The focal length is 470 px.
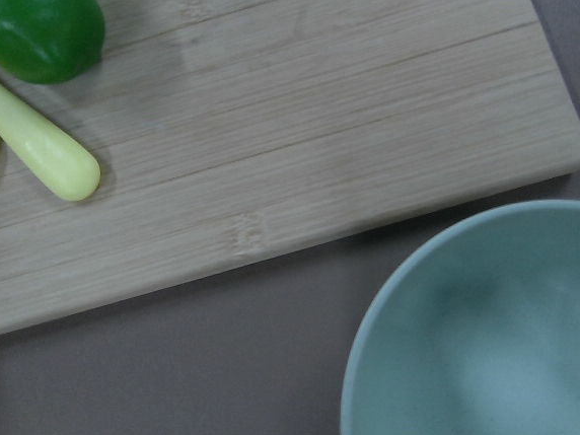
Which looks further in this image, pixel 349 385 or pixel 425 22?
pixel 425 22

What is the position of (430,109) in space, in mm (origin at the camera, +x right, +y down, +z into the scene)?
(59, -45, 195)

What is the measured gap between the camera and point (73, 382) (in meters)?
0.210

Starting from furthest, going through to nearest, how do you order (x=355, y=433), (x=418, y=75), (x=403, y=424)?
(x=418, y=75)
(x=403, y=424)
(x=355, y=433)

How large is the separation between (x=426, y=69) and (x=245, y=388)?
0.511 ft

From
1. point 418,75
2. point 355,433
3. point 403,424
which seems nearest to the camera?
point 355,433

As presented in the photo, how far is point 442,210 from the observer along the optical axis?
0.669 feet

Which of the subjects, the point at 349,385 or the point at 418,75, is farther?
the point at 418,75

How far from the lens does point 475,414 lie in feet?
0.623

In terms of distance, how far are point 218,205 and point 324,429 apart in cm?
10.3

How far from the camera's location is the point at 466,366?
192mm

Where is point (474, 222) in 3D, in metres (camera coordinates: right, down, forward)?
(0.059, 0.002, 0.149)

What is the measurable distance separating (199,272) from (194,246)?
0.42 inches

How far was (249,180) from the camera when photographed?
0.198 meters

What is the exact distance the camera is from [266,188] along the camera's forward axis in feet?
0.647

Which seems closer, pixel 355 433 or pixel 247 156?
pixel 355 433

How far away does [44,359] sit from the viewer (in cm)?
21.3

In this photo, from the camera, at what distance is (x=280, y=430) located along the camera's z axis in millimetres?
197

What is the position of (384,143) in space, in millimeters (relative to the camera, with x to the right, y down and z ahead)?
(39, -31, 195)

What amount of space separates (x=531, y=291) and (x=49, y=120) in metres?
0.218

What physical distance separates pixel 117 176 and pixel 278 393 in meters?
0.115

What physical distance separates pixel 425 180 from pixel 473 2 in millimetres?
82

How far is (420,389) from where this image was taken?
0.613ft
